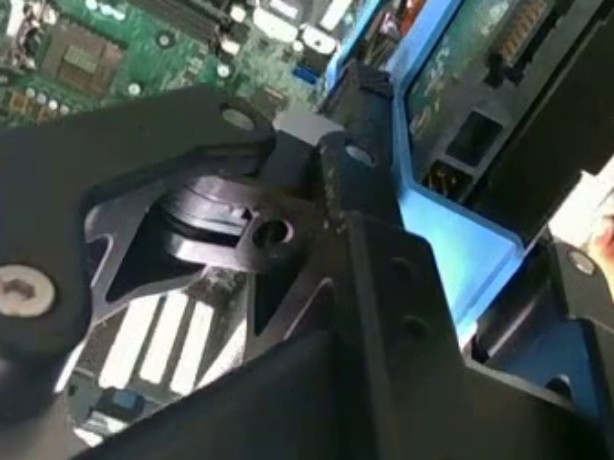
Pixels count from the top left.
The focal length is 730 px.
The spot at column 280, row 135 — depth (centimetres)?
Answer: It's roughly 12 centimetres from the lens.
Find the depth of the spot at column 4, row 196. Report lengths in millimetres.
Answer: Looks like 79 millimetres.
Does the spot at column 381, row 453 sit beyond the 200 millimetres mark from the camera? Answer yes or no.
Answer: No.
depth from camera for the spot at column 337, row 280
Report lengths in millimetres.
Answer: 89 millimetres from the camera.
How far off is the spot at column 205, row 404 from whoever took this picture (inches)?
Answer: 3 inches, roughly.
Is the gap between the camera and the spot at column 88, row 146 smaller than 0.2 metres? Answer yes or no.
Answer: Yes.
